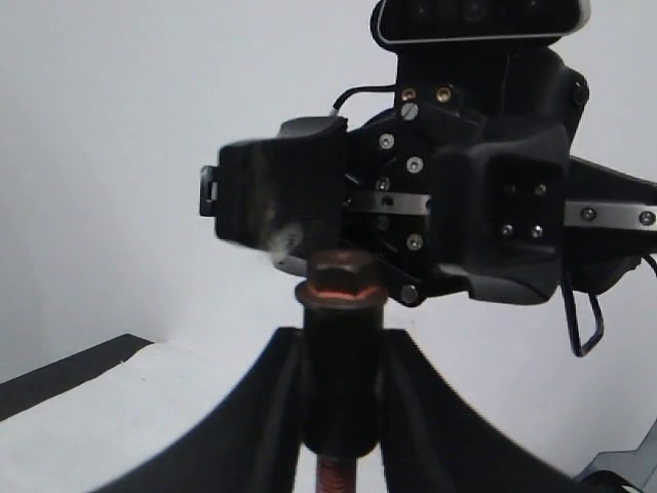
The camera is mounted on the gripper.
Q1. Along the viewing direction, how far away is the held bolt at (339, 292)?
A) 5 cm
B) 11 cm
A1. B

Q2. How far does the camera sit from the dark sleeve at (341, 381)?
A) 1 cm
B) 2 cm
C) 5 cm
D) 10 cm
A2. D

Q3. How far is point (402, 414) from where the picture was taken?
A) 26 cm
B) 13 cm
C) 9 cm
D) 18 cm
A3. C

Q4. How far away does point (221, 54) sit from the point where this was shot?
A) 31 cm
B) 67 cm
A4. B

